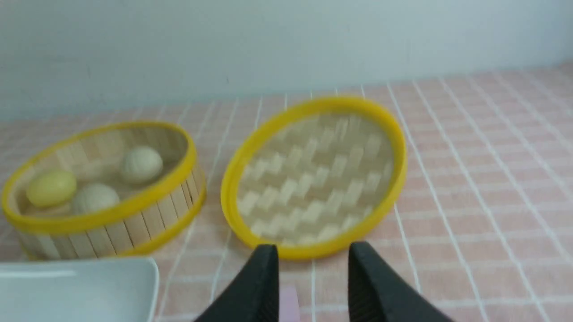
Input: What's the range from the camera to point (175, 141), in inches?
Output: 22.7 in
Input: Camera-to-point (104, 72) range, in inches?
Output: 30.9 in
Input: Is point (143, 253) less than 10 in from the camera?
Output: No
